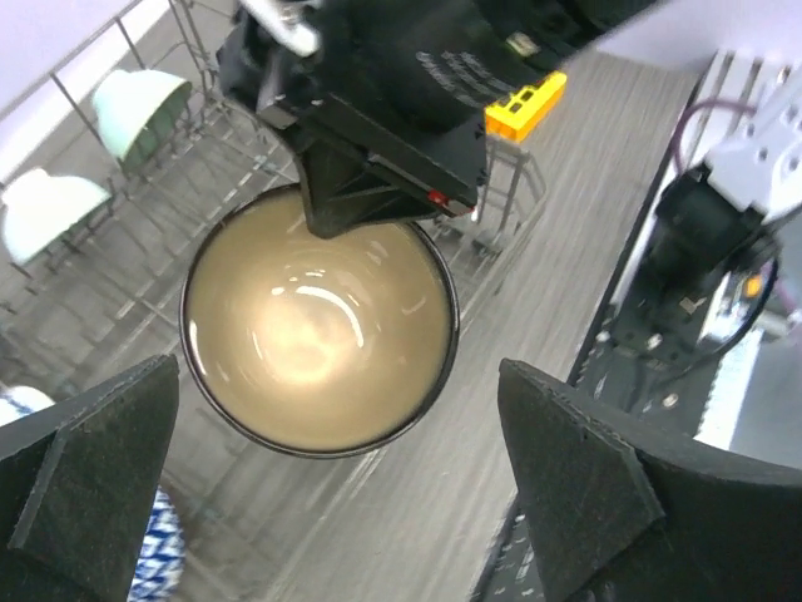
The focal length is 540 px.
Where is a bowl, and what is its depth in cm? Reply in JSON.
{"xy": [321, 319], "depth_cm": 28.6}
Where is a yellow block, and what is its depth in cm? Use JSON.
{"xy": [516, 113], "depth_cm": 59.6}
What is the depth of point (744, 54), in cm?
62.6
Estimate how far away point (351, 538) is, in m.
0.460
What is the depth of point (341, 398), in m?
0.266
